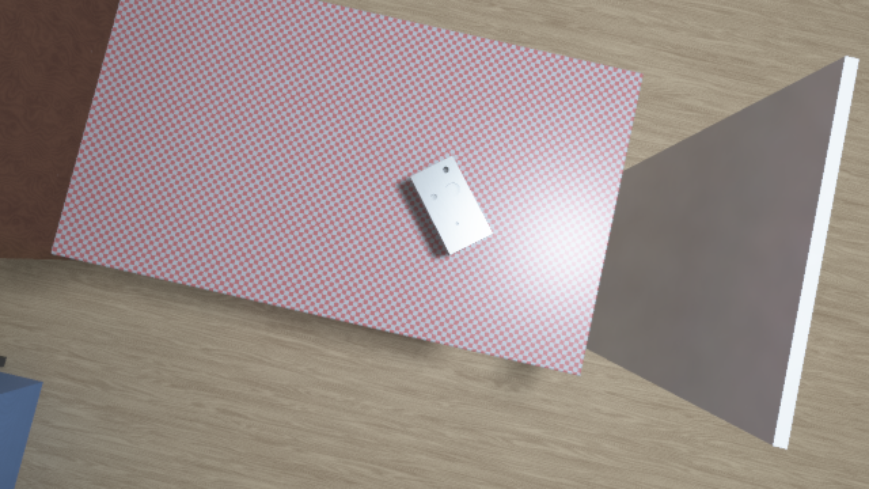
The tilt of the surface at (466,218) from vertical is 89 deg.
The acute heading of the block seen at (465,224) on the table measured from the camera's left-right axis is 63 deg.
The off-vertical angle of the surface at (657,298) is 0 deg.
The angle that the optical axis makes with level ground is 87 deg.
